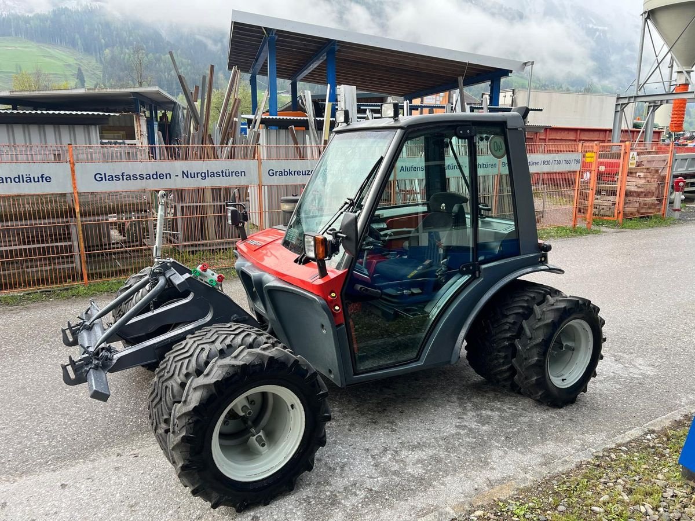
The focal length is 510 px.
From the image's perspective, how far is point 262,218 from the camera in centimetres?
884

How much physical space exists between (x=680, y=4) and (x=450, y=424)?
20.2m

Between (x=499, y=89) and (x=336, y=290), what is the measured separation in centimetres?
1561

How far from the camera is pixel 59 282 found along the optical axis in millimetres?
7191

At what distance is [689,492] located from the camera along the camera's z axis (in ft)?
9.57

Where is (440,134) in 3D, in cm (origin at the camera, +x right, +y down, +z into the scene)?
(63, -85, 343)

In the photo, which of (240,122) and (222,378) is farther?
(240,122)

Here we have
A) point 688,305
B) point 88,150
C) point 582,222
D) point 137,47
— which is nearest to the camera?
point 688,305

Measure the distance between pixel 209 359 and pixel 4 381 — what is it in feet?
9.07

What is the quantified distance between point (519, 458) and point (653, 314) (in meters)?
3.90

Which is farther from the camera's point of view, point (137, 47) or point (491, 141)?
point (137, 47)

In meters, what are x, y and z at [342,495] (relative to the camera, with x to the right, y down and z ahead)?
(-0.03, 1.34, 2.89)

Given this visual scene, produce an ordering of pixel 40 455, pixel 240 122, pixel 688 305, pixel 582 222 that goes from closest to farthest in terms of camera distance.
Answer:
pixel 40 455 < pixel 688 305 < pixel 240 122 < pixel 582 222

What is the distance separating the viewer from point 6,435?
138 inches

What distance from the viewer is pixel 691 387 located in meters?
4.24

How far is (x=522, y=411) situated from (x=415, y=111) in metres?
16.7

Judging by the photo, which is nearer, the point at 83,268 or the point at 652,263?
the point at 83,268

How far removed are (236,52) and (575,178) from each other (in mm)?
9751

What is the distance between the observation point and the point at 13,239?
689 centimetres

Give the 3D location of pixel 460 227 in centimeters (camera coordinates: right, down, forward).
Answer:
(80, -24, 358)

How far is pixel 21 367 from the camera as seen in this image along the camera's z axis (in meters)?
4.59

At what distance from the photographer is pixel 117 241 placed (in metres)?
7.77

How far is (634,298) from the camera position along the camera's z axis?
6.73m
